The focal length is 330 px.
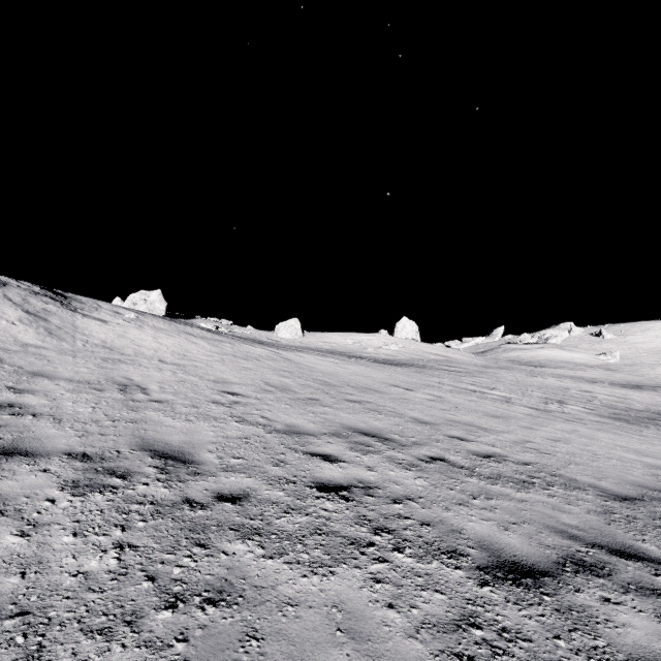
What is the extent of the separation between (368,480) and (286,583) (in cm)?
240

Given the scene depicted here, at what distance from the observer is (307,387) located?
11156 mm

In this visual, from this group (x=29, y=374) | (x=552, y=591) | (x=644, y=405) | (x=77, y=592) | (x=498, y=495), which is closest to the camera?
(x=77, y=592)

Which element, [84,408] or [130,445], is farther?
[84,408]

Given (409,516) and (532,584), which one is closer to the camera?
(532,584)

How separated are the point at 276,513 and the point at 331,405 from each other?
5.63m

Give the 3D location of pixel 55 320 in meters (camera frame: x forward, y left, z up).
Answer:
(12.47, 10.38, 0.37)

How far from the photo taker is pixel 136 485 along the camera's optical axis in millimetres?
3764

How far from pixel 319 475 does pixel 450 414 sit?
723 centimetres

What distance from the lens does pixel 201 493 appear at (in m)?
3.83

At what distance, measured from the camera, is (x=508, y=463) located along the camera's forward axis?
6.82 metres

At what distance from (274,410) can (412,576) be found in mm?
5295

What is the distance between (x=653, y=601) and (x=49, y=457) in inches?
261

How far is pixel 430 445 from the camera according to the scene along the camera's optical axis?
7105mm

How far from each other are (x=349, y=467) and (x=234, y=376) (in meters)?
6.57

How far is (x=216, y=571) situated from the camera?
2.70 m

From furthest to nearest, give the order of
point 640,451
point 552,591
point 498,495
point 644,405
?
point 644,405 > point 640,451 > point 498,495 > point 552,591

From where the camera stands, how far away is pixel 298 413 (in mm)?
7914

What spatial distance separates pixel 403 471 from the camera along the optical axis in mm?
5469

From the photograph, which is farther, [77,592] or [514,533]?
[514,533]

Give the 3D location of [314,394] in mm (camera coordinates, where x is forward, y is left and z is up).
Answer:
(10406, 504, -2000)

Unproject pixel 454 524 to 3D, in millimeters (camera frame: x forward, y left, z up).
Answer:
(4016, -1512, -2353)

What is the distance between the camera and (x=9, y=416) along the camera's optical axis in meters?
5.02
